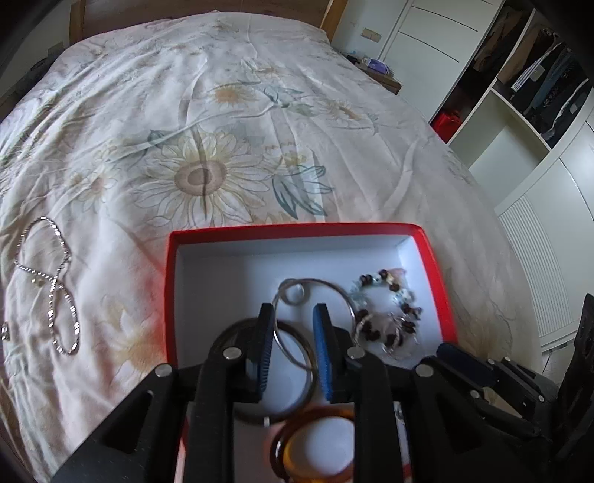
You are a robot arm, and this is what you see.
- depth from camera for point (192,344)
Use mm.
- Roughly 131 mm from the viewpoint.
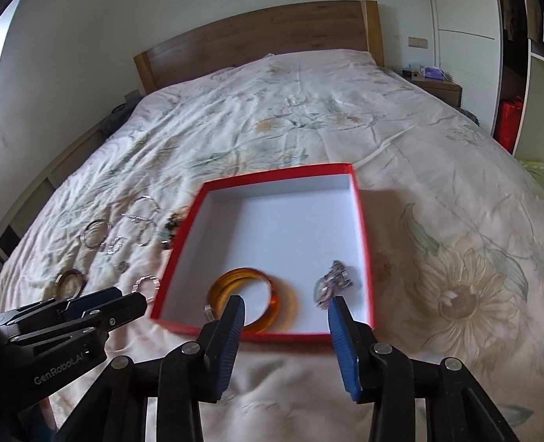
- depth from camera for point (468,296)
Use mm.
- Roughly 169 mm from the viewpoint.
